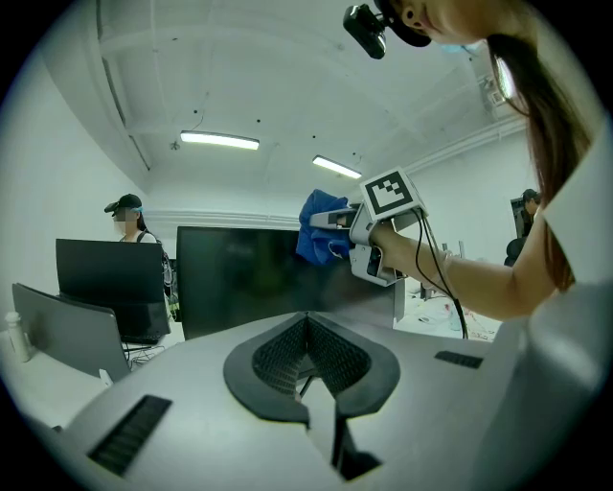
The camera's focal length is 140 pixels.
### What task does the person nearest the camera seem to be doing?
They seem to be wiping a monitor with a blue cloth.

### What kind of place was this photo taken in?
A white-walled office or lab

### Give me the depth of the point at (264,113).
Approx. 6.1 ft.

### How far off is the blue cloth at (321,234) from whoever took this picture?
Approx. 0.9 ft.

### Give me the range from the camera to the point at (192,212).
Approx. 8.4 ft.

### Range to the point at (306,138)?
Approx. 8.2 ft.

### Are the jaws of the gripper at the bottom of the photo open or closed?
The gripper's jaws look open, with a gap between them.

